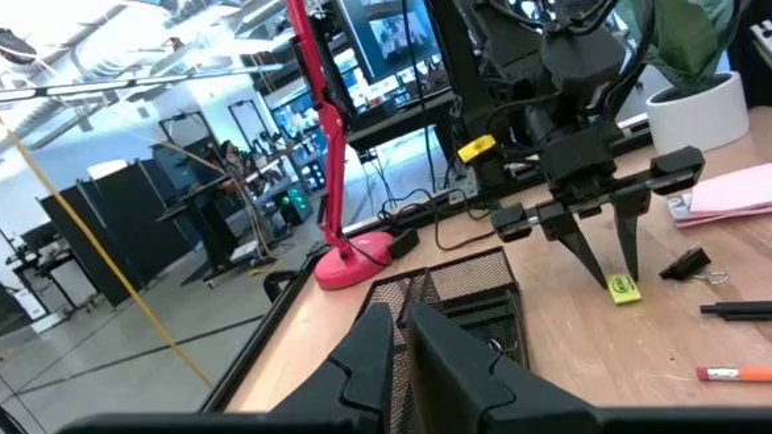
### How would the gripper need to translate, in its own coordinates, for its tips to touch the orange pencil? [cm] No need to be exact. Count right and down and forward as positive.
+22, +11, +12

### fingertips to the black binder clip, forward component along the gripper's pointing direction only? [cm] No need to be exact.
22

### left or right for the black binder clip
right

